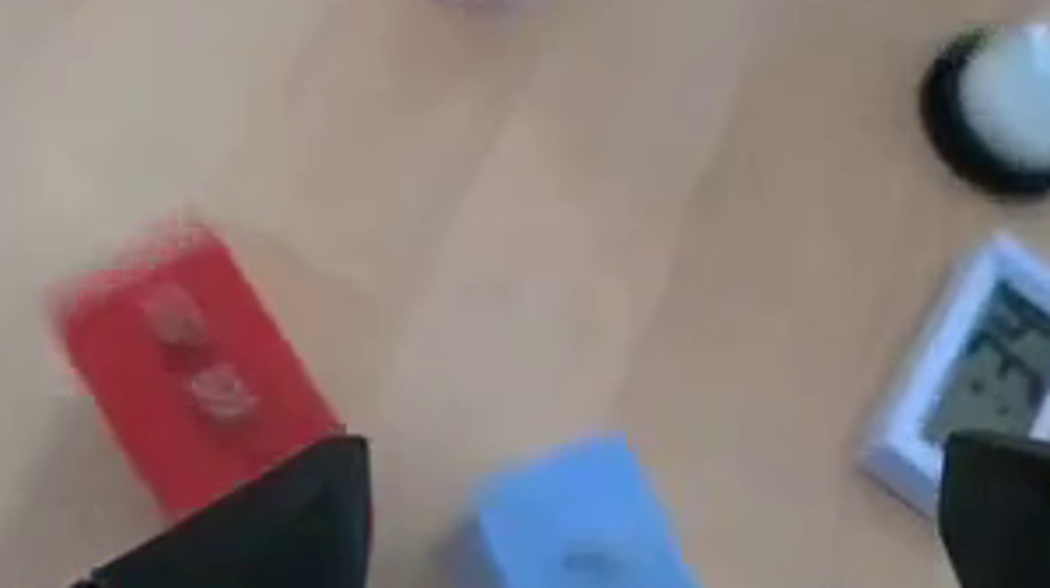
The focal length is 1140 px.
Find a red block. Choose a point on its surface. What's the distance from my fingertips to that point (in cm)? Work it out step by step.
Where the fingertips would meet: at (680, 490), depth ≈ 10.9 cm
Red block: at (190, 369), depth ≈ 16.7 cm
Ahead = object depth - fingertip depth = 16.7 - 10.9 = 5.8 cm
Right of the fingertips ≈ -6.6 cm
Down from the fingertips ≈ -0.8 cm
Straight-line distance = √(ahead² + right² + down²) = √(5.8² + (-6.6)² + (-0.8)²) = 8.8 cm
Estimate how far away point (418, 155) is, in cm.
25.0
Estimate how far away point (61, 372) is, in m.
0.216
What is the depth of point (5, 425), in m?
0.210
